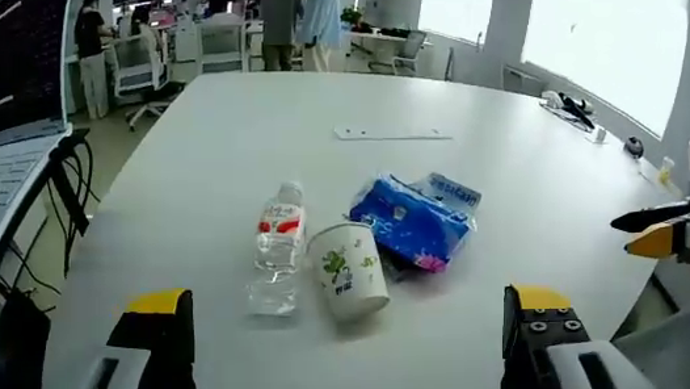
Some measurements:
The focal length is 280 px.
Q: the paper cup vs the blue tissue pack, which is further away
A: the blue tissue pack
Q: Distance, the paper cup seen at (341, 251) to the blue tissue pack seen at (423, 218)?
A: ~0.117m
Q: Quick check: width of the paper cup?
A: ~0.060m
